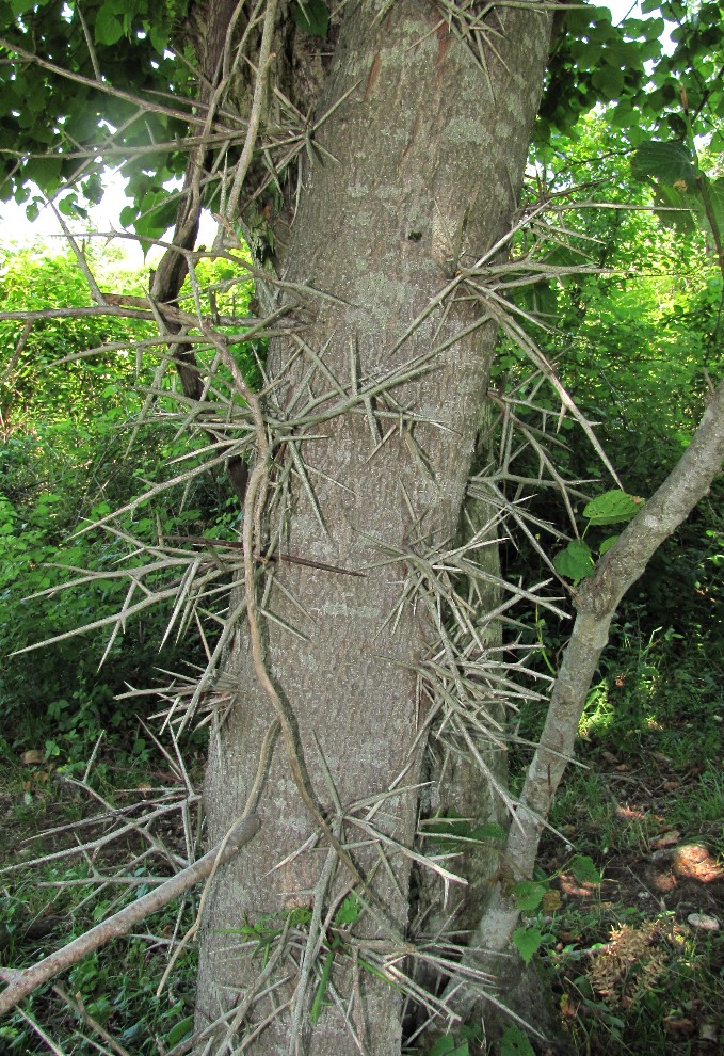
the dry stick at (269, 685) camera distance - 1.1 metres
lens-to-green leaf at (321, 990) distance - 1.1 metres
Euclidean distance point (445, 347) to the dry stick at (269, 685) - 0.4 metres
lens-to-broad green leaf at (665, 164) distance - 1.4 metres
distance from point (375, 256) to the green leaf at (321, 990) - 0.8 metres
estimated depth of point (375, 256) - 1.2 metres
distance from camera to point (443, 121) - 1.2 metres
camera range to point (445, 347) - 1.2 metres
